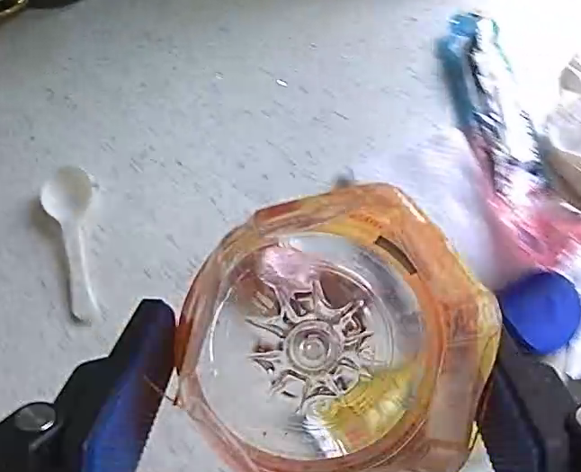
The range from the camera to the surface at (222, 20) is 0.330 metres.
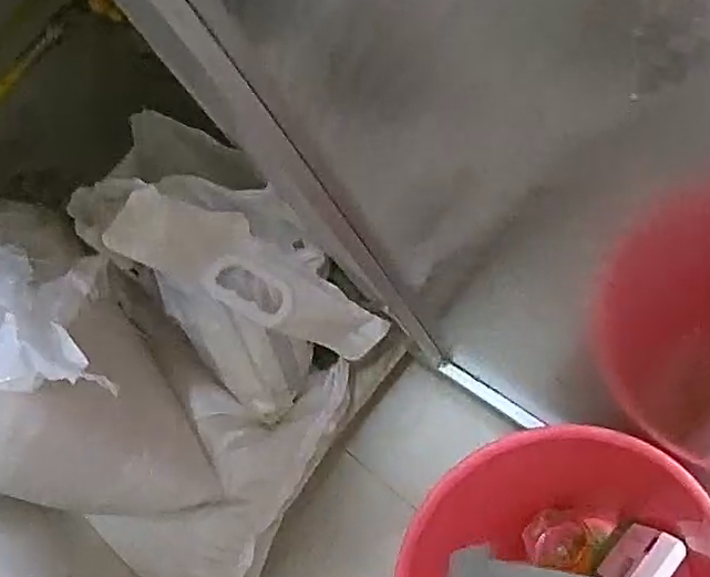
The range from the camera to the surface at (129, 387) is 0.469 metres.
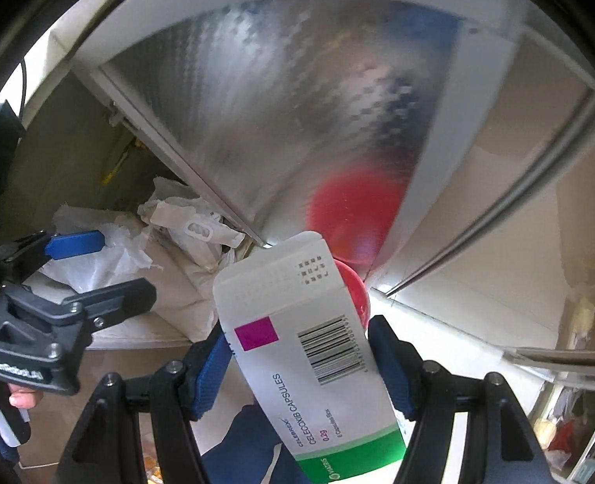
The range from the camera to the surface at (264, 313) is 0.083 metres.
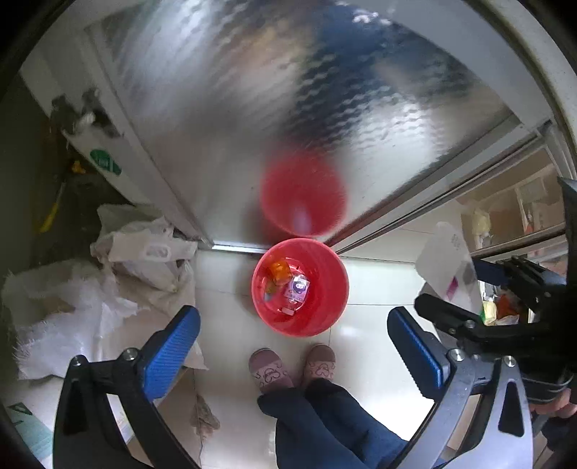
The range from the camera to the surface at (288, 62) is 0.088 metres.
